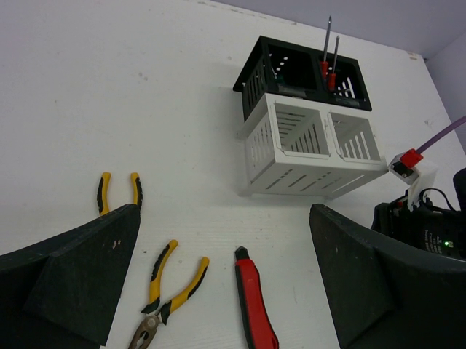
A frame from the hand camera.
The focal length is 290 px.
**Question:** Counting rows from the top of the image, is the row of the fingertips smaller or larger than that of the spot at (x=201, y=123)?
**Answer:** larger

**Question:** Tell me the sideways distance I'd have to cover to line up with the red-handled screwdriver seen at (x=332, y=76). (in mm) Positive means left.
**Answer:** -163

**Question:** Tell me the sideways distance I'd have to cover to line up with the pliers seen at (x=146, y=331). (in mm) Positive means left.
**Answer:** 100

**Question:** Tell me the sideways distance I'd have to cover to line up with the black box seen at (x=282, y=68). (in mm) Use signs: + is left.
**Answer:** -85

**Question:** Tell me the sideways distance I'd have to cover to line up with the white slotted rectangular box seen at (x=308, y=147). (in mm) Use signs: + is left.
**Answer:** -116

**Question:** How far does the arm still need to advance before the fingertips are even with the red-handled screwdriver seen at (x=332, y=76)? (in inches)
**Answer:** 13.1

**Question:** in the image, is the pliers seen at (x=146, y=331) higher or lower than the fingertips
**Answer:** lower

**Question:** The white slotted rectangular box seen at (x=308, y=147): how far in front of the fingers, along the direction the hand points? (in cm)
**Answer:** 22.3

